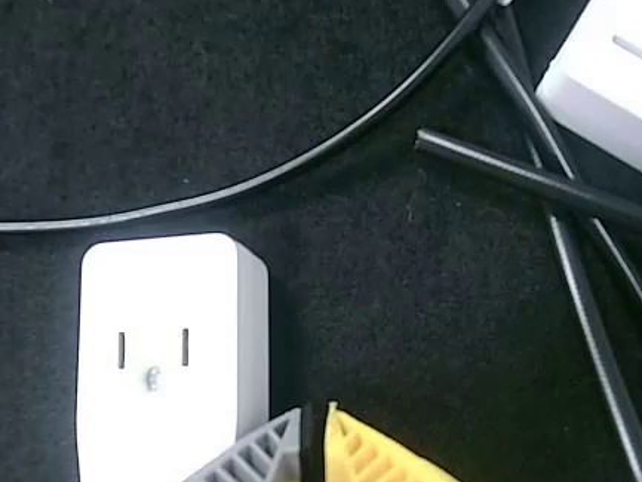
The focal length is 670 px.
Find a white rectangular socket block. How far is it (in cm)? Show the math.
Position in the image: (172, 384)
Opposite edges: (77, 379), (267, 379)
Span in pixels = 267 − 77 = 190 px
True span ≈ 3.1 cm
Depth = focal length × true span ÷ span in pixels = 670 × 3.1 ÷ 190 = 10.9 cm
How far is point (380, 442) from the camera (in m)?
0.113
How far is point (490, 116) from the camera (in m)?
0.135
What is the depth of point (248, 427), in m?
0.112
